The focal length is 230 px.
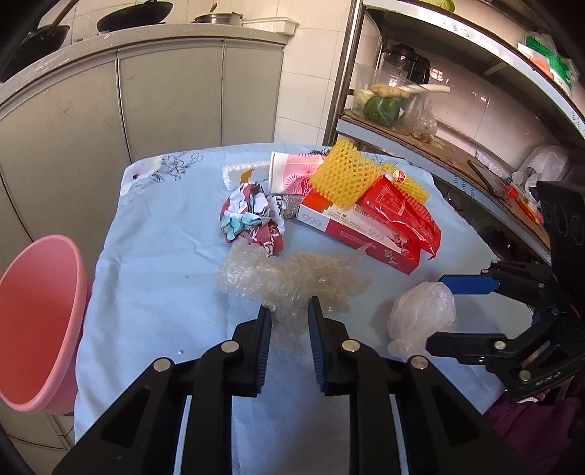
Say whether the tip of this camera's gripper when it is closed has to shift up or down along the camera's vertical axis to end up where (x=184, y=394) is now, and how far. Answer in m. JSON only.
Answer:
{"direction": "down", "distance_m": 0.019}

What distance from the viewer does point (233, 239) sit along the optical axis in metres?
0.19

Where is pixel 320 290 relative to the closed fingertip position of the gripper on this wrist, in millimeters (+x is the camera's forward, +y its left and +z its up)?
(1, -18, 9)

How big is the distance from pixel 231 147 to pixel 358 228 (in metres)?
0.25

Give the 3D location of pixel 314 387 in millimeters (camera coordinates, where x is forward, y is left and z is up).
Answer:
(135, -17, -97)

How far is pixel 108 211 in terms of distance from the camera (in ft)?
1.75

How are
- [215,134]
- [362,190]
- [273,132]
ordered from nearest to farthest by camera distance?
[362,190], [215,134], [273,132]

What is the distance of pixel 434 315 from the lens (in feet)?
0.42

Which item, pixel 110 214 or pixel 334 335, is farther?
pixel 110 214

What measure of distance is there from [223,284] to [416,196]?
266 millimetres

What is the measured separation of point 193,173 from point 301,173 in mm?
159

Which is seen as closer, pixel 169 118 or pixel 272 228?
pixel 272 228

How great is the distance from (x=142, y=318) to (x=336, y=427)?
166mm

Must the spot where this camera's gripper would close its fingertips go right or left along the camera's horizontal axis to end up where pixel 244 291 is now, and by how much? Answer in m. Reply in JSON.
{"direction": "left", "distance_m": 0.025}

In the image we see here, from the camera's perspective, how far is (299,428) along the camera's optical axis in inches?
4.44

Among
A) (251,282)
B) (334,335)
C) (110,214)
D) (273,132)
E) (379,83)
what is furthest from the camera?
(273,132)

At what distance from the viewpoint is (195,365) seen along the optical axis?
7.1 cm

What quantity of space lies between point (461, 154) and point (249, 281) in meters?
0.81

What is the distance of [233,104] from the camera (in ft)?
2.50

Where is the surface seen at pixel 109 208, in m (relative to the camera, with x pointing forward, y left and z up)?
(0.532, 0.567, 0.123)

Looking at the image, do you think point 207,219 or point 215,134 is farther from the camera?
point 215,134

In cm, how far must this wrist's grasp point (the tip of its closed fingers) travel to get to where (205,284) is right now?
8.8

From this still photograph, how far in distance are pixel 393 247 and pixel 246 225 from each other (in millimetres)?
142

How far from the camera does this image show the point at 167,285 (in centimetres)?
17.2

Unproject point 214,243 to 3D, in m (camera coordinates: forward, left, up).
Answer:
(0.212, 0.075, 0.004)

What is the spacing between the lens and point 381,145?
507mm

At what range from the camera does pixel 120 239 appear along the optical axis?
0.19m
